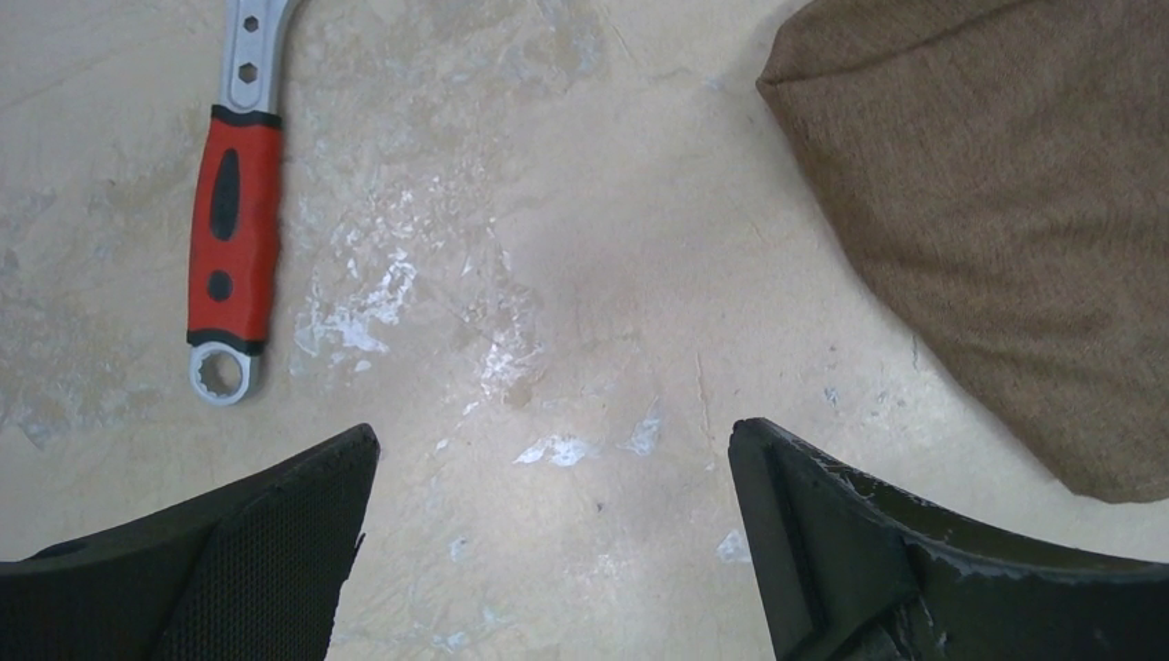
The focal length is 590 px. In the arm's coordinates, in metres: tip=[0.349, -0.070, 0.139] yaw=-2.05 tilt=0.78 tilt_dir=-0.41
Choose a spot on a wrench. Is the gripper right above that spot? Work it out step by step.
Wrench: at (233, 234)
Spot straight below the gripper: (592, 376)
Error right in the picture ≈ -0.158 m
Error up in the picture ≈ 0.062 m
Picture right, in the arm's axes = (cos(yaw), sin(yaw)) = (cos(-2.05), sin(-2.05)) = (-0.461, -0.887)
Picture up, in the arm's axes = (-sin(yaw), cos(yaw)) = (0.887, -0.461)
Move = error right × picture right + error up × picture up = -0.158 × (-0.461, -0.887) + 0.062 × (0.887, -0.461) = (0.128, 0.112) m
Target = tip + move = (0.349, -0.070) + (0.128, 0.112) = (0.477, 0.042) m
Length of the move = √(0.128² + 0.112²) = 0.170 m
Lined up (within 0.02 m)? 0.170 ≥ 0.02, so no
